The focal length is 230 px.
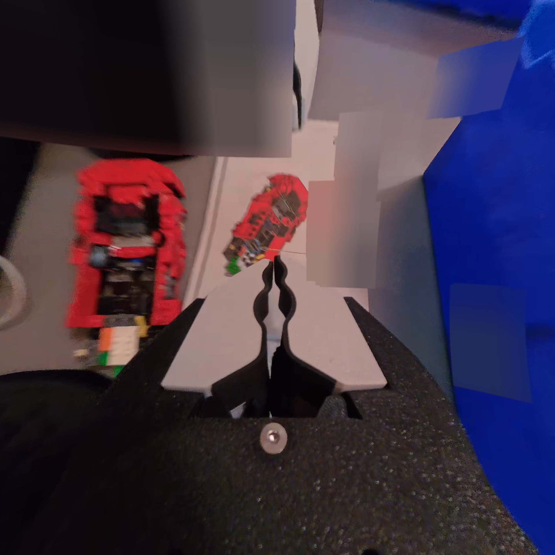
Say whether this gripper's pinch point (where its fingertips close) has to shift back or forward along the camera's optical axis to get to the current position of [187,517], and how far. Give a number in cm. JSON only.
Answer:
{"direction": "back", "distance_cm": 10.4}

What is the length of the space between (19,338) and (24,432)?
6.6cm

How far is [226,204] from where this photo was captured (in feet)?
0.62

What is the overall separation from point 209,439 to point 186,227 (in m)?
0.17

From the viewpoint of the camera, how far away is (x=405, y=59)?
0.745ft

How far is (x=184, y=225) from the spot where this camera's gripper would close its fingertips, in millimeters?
90

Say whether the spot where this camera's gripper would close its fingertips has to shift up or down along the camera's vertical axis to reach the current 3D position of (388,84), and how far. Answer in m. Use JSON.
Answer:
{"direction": "up", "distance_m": 0.172}

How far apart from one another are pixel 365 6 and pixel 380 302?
310 mm

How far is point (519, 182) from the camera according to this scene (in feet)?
0.35

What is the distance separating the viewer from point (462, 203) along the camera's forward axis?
14.5cm

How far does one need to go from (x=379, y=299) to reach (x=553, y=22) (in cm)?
15.8

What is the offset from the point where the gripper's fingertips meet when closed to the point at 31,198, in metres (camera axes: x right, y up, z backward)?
(-0.200, 0.054, -0.046)

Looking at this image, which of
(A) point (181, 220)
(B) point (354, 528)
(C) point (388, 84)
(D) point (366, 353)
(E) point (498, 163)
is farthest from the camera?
(C) point (388, 84)

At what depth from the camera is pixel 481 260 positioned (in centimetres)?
13.1

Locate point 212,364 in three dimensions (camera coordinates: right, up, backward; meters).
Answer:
(-0.019, -0.026, -0.069)

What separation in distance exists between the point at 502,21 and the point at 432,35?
76 mm

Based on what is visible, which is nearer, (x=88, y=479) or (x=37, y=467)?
(x=88, y=479)

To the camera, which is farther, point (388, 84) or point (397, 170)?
point (388, 84)

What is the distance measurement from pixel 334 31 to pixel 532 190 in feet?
0.84

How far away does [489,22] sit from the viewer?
239mm

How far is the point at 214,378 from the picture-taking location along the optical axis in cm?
6.6

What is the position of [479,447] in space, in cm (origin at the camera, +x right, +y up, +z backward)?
(11.5, -9.7, -13.3)

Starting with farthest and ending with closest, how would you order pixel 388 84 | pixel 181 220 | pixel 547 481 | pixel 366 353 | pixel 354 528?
1. pixel 388 84
2. pixel 181 220
3. pixel 547 481
4. pixel 366 353
5. pixel 354 528

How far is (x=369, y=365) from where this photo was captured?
6.9 cm

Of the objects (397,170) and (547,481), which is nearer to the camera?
(547,481)

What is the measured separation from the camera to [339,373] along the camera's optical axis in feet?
0.22

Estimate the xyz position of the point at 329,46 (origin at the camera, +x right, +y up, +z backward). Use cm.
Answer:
(5.1, 22.8, -23.0)
